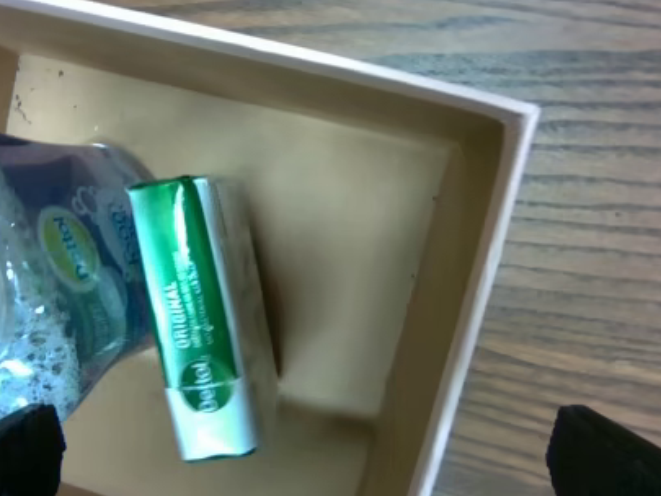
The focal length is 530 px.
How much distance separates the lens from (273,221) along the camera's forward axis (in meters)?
0.211

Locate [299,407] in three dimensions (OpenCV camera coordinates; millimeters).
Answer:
(-13, 66, 219)

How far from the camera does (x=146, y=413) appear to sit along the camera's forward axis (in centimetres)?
22.4

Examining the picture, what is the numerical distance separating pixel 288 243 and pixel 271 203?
18 millimetres

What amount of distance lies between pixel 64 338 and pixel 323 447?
5.16 inches

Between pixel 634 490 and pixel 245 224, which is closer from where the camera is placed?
pixel 634 490

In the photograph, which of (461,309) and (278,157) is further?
(278,157)

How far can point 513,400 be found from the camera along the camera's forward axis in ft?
0.699

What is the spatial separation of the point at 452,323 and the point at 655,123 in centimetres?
13.8

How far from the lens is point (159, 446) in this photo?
0.740 ft

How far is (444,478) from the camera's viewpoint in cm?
21.9

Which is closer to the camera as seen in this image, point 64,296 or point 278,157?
point 64,296

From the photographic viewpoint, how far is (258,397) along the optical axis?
17.0 centimetres

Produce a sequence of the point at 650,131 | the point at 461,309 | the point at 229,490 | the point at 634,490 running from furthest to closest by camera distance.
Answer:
the point at 229,490, the point at 650,131, the point at 461,309, the point at 634,490

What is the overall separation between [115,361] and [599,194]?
17.8cm

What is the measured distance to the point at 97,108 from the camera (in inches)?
8.28

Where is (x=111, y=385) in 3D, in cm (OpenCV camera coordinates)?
(-9.5, 6.0, 22.4)

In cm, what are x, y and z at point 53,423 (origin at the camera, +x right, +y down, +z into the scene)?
(-5.0, 3.1, 9.1)

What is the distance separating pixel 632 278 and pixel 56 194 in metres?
0.200

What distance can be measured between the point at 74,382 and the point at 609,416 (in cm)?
19.3

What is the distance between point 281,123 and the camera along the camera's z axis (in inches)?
8.12

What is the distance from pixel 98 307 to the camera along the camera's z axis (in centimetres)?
13.9

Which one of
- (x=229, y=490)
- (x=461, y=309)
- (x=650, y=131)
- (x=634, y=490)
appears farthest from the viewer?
(x=229, y=490)
